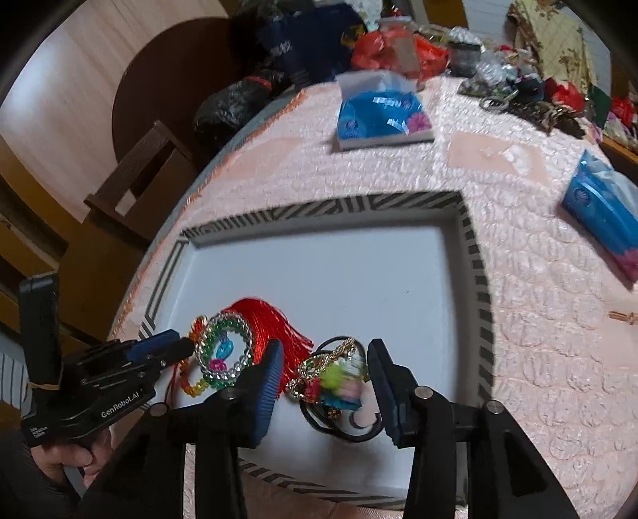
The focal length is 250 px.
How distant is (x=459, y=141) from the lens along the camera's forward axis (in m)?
0.25

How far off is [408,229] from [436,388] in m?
0.14

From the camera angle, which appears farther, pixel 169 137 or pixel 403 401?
pixel 169 137

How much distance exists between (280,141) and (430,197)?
0.33 m

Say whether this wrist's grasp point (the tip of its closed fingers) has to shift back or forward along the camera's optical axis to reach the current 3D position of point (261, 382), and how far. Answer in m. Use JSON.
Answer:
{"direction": "back", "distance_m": 0.042}

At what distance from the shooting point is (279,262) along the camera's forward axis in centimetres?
24.3

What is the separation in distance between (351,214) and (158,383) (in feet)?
0.94

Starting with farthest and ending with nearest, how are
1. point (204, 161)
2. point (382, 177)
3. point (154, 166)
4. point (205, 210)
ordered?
point (204, 161) → point (154, 166) → point (205, 210) → point (382, 177)

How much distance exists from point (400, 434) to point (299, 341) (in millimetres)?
137

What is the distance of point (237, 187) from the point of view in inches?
14.04

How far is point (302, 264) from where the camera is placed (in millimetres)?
232

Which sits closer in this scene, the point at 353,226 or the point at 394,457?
the point at 394,457

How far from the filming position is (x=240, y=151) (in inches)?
17.11

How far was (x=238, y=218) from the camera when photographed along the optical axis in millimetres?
255

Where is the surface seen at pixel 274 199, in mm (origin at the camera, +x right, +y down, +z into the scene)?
(-60, -109, 305)

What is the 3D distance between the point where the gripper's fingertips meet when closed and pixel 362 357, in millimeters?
51

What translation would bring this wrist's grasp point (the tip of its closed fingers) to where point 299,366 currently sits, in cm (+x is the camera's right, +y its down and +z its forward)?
(-1.7, 2.4, 4.4)

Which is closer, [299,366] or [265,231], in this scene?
[299,366]

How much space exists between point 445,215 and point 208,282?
0.26 meters

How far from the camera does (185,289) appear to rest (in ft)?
0.93

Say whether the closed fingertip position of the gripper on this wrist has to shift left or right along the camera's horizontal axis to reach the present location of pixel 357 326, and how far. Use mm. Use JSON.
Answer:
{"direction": "right", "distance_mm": 27}

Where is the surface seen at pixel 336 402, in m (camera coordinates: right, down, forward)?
(0.010, 0.077, 0.147)

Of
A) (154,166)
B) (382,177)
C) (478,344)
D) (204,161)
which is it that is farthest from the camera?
(204,161)

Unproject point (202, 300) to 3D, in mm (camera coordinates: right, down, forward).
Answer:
(-137, 19, 261)

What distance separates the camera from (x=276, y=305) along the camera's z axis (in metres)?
0.22

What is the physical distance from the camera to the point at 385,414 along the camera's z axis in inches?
3.15

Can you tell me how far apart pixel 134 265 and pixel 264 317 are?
71.4cm
